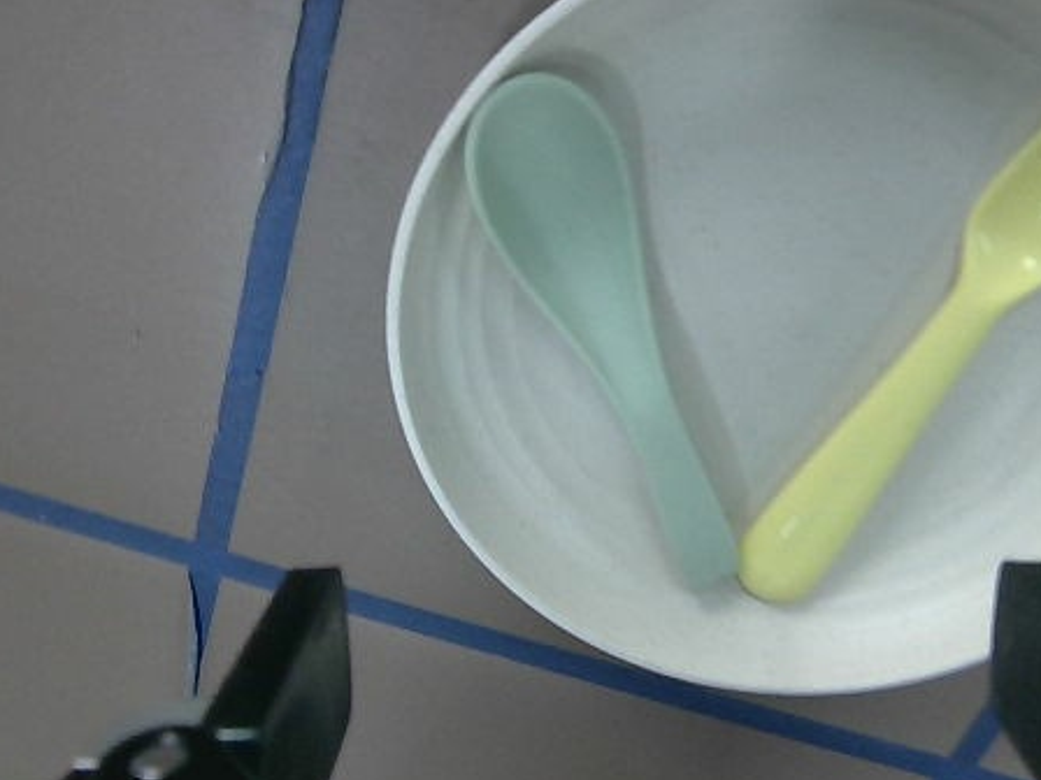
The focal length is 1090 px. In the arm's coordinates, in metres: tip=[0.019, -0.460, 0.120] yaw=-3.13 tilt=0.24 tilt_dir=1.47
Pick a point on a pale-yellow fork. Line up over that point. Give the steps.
Pale-yellow fork: pixel (958, 356)
Spot straight below the gripper: (660, 267)
Offset right in the picture ≈ 0.072 m
Offset up in the picture ≈ -0.019 m
Picture right, in the arm's axes = (cos(yaw), sin(yaw)) = (cos(-3.13), sin(-3.13)) = (-1.000, -0.012)
Picture up, in the arm's axes = (-sin(yaw), cos(yaw)) = (0.012, -1.000)
Move = offset right × picture right + offset up × picture up = 0.072 × (-1.000, -0.012) + (-0.019) × (0.012, -1.000) = (-0.072, 0.018) m
New position = tip + move = (0.019, -0.460) + (-0.072, 0.018) = (-0.053, -0.442) m
Distance to move = √((-0.072)² + 0.018²) = 0.074 m
Lined up before the move (within 0.02 m)? 0.074 ≥ 0.02, so no
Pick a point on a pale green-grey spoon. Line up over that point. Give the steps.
Pale green-grey spoon: pixel (600, 312)
Spot straight below the gripper: (660, 267)
Offset right in the picture ≈ -0.014 m
Offset up in the picture ≈ -0.007 m
Picture right, in the arm's axes = (cos(yaw), sin(yaw)) = (cos(-3.13), sin(-3.13)) = (-1.000, -0.012)
Picture up, in the arm's axes = (-sin(yaw), cos(yaw)) = (0.012, -1.000)
Move = offset right × picture right + offset up × picture up = -0.014 × (-1.000, -0.012) + (-0.007) × (0.012, -1.000) = (0.014, 0.007) m
New position = tip + move = (0.019, -0.460) + (0.014, 0.007) = (0.033, -0.453) m
Distance to move = √(0.014² + 0.007²) = 0.016 m
Lined up before the move (within 0.02 m)? 0.016 < 0.02, so yes
